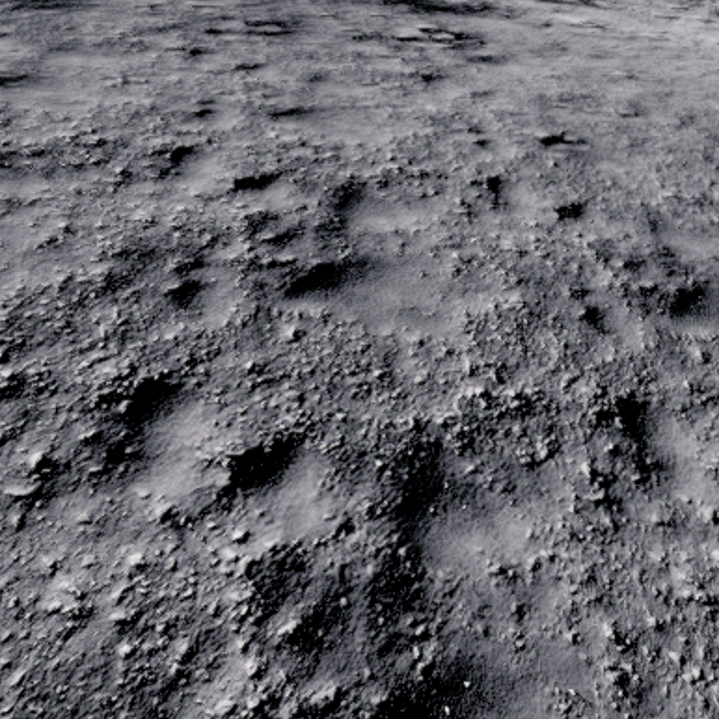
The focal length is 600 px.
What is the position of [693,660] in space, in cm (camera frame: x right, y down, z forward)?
(211, 193, 387)

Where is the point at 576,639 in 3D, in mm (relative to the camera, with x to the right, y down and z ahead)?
(1356, 1783, 3790)

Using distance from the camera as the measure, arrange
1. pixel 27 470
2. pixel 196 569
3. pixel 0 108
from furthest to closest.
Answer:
pixel 0 108 > pixel 27 470 > pixel 196 569

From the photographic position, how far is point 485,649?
3.61 meters

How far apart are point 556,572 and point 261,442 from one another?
2.25 metres

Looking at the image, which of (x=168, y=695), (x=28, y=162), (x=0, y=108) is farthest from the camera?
(x=0, y=108)

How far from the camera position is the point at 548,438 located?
5009 millimetres

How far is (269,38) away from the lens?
11.6 m

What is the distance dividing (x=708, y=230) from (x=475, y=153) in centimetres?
327

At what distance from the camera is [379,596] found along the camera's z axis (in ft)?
12.1

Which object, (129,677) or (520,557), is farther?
(520,557)

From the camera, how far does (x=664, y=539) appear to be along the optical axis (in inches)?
178

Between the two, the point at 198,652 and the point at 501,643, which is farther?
the point at 501,643

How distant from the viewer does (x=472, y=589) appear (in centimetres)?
388

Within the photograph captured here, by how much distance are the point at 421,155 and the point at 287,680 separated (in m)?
7.21

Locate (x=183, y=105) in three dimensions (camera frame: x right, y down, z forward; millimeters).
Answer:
(-2520, -3565, 8470)

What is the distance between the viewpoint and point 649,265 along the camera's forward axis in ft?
24.4

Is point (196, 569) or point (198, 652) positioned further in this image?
point (196, 569)

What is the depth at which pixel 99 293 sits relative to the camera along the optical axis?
17.0 feet

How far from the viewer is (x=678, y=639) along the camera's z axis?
3948 mm

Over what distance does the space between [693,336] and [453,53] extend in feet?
29.5

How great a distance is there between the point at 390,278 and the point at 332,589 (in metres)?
3.42

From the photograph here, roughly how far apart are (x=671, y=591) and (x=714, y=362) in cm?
291
